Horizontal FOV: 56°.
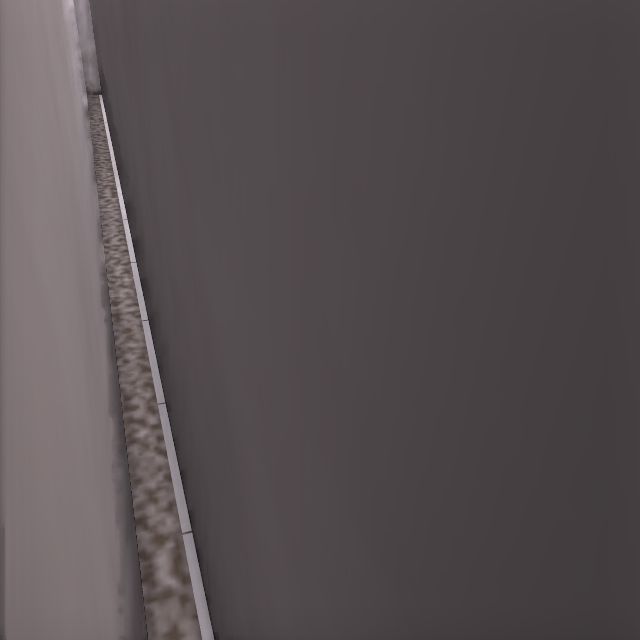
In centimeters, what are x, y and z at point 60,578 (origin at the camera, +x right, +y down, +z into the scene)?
(-8.1, 8.1, 19.0)

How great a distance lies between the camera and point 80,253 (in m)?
0.57

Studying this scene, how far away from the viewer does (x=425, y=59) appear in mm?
135

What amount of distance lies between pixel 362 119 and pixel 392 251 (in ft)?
0.13

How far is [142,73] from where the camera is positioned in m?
0.84

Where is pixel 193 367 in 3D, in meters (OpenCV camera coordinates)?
(-0.149, 0.056, 0.713)

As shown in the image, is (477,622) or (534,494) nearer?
(534,494)

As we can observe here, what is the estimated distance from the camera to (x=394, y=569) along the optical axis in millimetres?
193

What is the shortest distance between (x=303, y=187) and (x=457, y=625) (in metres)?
0.15

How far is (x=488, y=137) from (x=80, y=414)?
0.29 meters

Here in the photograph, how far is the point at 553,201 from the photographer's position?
102 mm

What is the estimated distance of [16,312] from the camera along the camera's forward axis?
0.18 metres

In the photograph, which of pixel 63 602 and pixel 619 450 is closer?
pixel 619 450

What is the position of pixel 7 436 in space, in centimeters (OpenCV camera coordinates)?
(-7.3, 2.7, 14.2)

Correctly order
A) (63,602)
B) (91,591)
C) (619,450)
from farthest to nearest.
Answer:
(91,591) → (63,602) → (619,450)

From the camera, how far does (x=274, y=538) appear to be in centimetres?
37.7

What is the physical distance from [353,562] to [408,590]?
0.05m

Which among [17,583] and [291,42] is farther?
[291,42]

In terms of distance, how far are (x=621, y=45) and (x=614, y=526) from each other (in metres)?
0.07

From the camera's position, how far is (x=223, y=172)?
0.38m

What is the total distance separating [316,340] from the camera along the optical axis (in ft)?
0.79

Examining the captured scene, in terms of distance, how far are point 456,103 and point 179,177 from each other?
50.8 centimetres

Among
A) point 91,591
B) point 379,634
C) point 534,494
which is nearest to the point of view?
point 534,494
